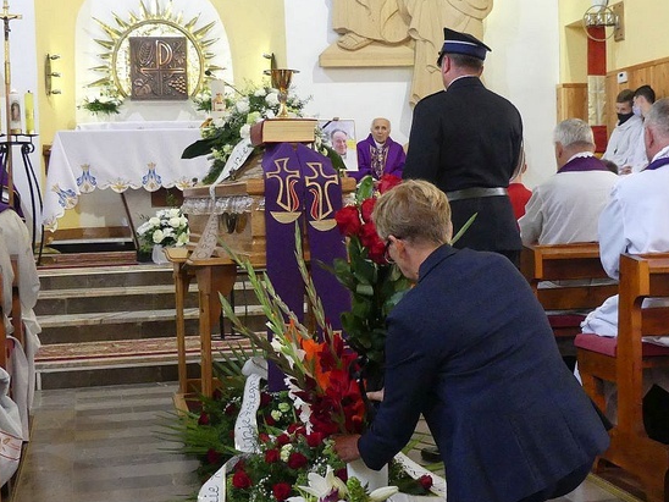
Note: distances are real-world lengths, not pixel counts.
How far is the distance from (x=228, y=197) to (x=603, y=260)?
1863mm

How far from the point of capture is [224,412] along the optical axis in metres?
5.08

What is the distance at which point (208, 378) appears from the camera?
17.5ft

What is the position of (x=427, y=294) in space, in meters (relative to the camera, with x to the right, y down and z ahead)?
(0.24, 0.12, 2.80)

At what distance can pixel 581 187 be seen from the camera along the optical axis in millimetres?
5792

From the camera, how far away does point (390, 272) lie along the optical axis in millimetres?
3467

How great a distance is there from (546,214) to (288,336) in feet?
8.48

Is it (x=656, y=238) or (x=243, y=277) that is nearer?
(x=656, y=238)

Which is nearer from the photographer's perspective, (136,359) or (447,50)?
(447,50)

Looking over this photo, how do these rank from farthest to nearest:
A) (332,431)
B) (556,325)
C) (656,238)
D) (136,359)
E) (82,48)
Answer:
(82,48) → (136,359) → (556,325) → (656,238) → (332,431)

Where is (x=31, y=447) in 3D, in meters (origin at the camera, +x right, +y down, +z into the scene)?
(-1.57, 1.02, 5.56)

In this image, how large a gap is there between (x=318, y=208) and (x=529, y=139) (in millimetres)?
7584

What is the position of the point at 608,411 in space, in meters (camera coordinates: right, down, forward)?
(1.28, 0.74, 4.94)

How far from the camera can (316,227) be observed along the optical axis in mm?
5060

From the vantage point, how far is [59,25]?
40.0 feet

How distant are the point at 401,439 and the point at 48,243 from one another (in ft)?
28.3

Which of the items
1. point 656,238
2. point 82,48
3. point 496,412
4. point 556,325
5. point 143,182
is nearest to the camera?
point 496,412

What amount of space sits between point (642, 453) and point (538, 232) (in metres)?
1.90

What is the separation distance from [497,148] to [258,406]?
1.59 meters

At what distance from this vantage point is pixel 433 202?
2.95 metres

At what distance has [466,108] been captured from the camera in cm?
480

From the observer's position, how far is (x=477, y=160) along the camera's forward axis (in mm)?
4834

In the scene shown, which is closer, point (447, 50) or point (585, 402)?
point (585, 402)
